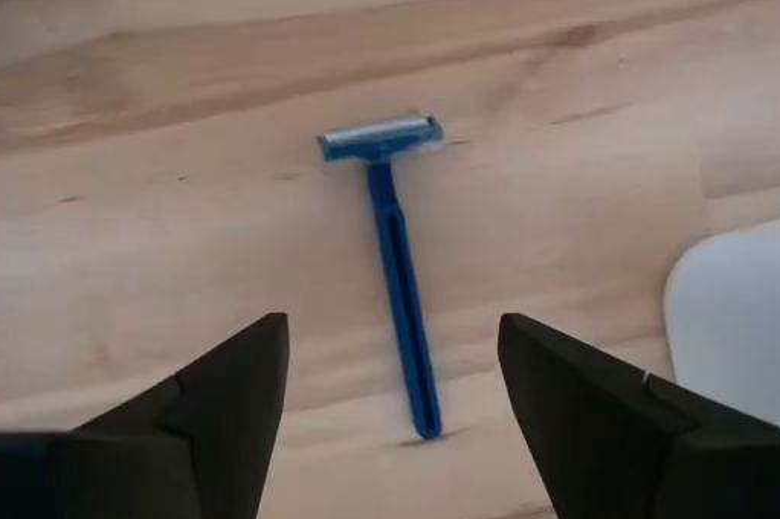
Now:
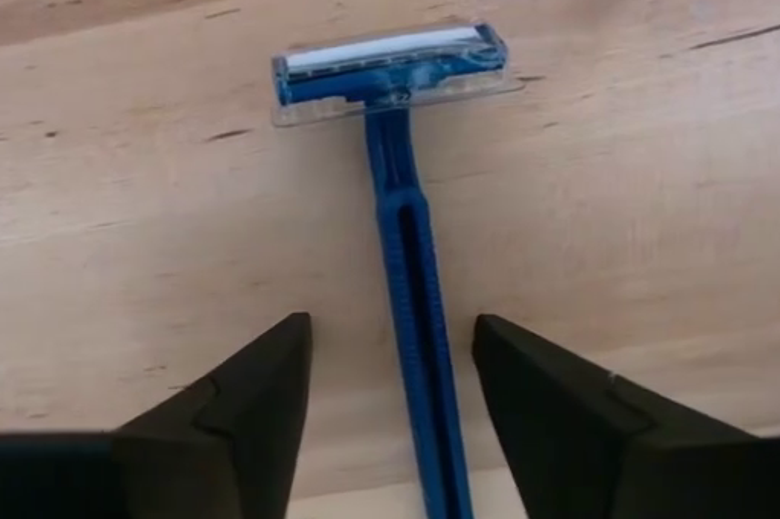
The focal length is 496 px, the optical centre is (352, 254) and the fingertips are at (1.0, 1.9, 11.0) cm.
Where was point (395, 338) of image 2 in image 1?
[386, 295]
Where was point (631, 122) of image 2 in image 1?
[517, 166]
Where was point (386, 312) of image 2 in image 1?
[382, 278]
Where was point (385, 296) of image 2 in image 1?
[381, 269]
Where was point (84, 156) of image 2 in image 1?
[201, 191]
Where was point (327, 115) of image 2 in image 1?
[347, 165]
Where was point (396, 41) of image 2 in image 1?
[384, 127]
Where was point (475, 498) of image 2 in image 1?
[441, 401]
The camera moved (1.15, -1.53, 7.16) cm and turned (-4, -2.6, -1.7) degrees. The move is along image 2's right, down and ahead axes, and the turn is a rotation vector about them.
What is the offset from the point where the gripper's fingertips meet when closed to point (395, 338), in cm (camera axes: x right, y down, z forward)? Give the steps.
Same point in image 1: (386, 295)
Lens distortion: small
Corrected for the turn = (386, 295) rotated by (4, 2.6, 1.7) degrees = (408, 262)
Parallax in y = 262 - 338 = -76 px
Pixels from centre = 262 - 254 = 8 px
Depth = (focal length × move down - pixels from centre × move ahead) / parallax = (496 × (-1.53) - 8 × 7.16) / (-76) = (-758.88 - 57.28) / (-76) = -816.16 / (-76) = 10.7 cm
Right of the camera = (x - centre x) × depth / focal length = (395 - 352) × 10.7 / 496 = 0.9 cm
Down from the camera = (y - centre y) × depth / focal length = (338 - 254) × 10.7 / 496 = 1.8 cm
From the fingertips = (right, down, depth) - fingertips = (0.9, 1.8, 10.7) - (1.0, 1.9, 11.0) = (-0.1, -0.1, -0.3) cm
Would the fingertips close on that exact spot? yes
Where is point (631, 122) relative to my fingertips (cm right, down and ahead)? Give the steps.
Same point in image 1: (517, 166)
Lens distortion: small
Corrected for the turn = (517, 166) rotated by (4, 2.6, 1.7) degrees = (548, 133)
Parallax in x = 548 - 631 = -83 px
Pixels from centre = 548 - 352 = 196 px
Depth = (focal length × move right - pixels from centre × move ahead) / parallax = (496 × 1.15 - 196 × 7.16) / (-83) = (570.4 - 1403.36) / (-83) = -832.96 / (-83) = 10.0 cm
Right of the camera = (x - centre x) × depth / focal length = (631 - 352) × 10.0 / 496 = 5.6 cm
Down from the camera = (y - centre y) × depth / focal length = (122 - 254) × 10.0 / 496 = -2.7 cm
From the fingertips = (right, down, depth) - fingertips = (5.6, -2.7, 10.0) - (1.0, 1.9, 11.0) = (4.6, -4.6, -1.0) cm
Would the fingertips close on that exact spot? no
